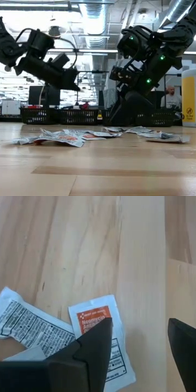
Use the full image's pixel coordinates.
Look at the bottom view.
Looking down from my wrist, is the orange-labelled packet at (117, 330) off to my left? yes
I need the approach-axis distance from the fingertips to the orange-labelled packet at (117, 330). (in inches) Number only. 0.4
